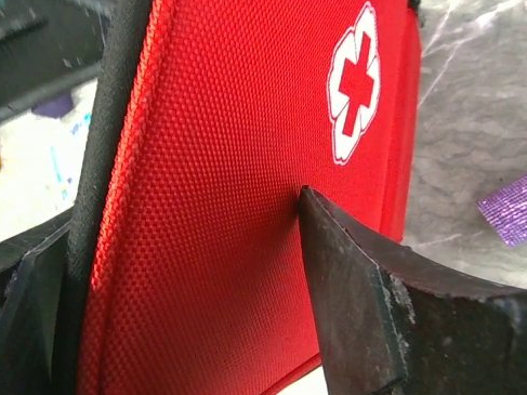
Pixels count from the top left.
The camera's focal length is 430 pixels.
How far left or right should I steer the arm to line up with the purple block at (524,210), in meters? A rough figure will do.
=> Should be 0.20 m right.
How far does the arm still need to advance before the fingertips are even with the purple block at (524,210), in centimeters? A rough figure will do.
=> 7 cm or so.
